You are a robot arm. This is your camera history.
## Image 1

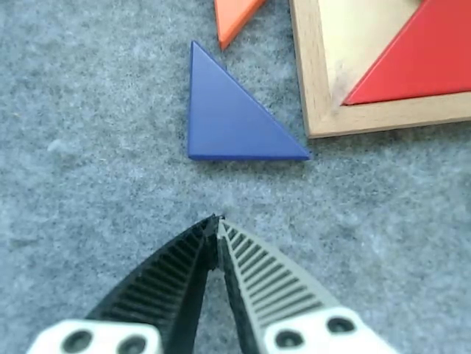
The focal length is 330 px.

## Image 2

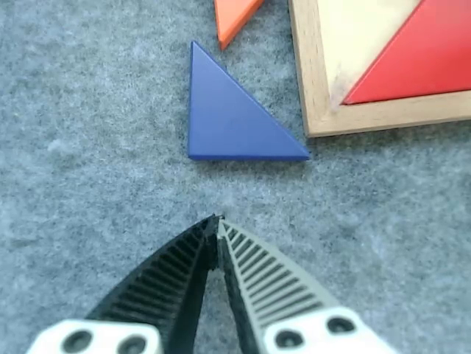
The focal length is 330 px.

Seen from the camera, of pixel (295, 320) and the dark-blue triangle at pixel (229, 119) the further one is the dark-blue triangle at pixel (229, 119).
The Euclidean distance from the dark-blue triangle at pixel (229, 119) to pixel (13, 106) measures 9.3 centimetres.
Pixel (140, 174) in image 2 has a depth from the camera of 13.7 centimetres.
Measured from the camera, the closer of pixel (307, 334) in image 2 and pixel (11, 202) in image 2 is pixel (307, 334) in image 2.
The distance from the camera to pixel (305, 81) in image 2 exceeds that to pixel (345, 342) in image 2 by 6.0 centimetres.
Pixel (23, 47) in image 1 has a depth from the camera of 14.3 centimetres.
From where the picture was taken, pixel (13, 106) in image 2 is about 14.1 centimetres away.
